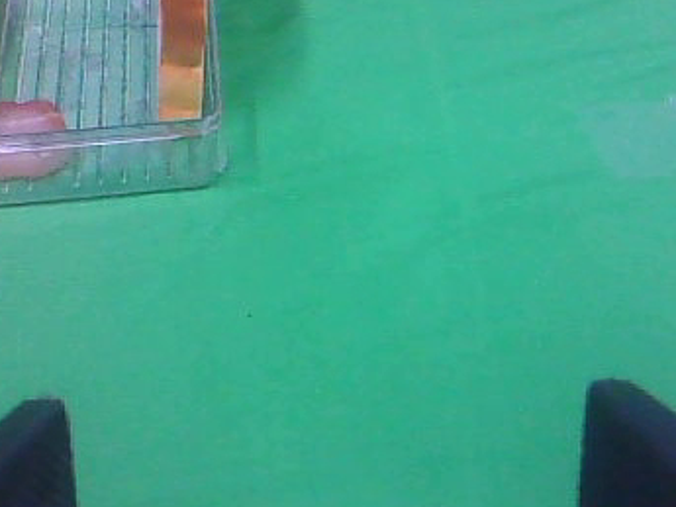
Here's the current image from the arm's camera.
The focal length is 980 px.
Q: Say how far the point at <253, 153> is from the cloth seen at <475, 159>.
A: 10.6 cm
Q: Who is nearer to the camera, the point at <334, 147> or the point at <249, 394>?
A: The point at <249, 394>
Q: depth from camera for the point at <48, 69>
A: 50.1 cm
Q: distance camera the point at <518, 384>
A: 39.7 cm
